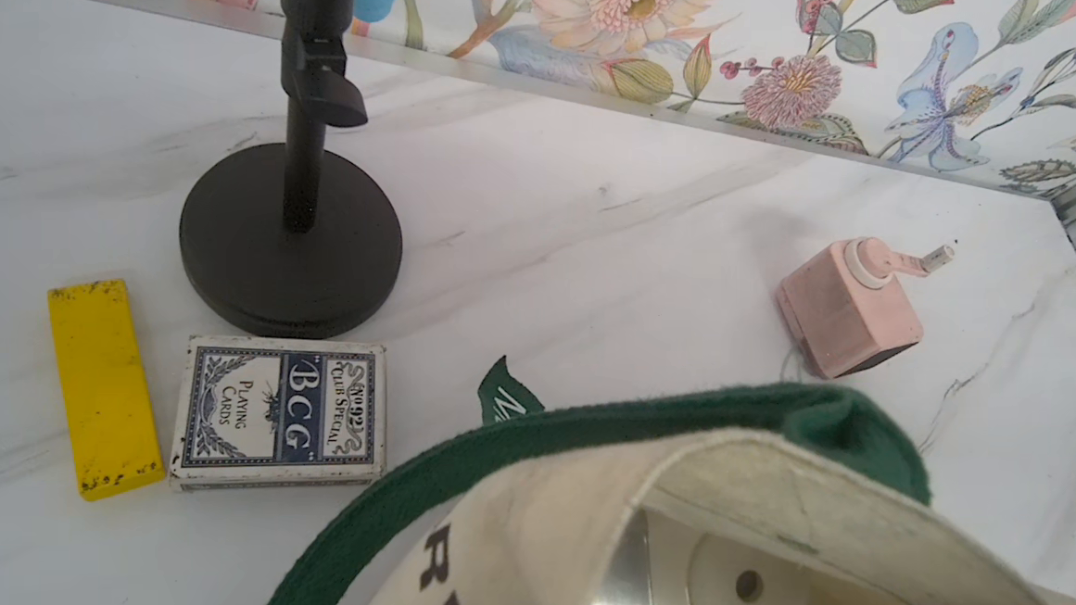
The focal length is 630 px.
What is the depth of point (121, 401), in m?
0.273
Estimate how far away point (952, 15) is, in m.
0.498
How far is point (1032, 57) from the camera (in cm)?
55.2
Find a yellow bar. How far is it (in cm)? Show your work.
Location: (119, 460)
Opposite edges: (88, 283), (123, 491)
Size in the image = √((123 - 88)² + (491 - 283)²) = 211 px
Actual size ≈ 9.2 cm
Distance from the camera = focal length × actual size / size in the image = 630 × 9.2 / 211 = 27.5 cm
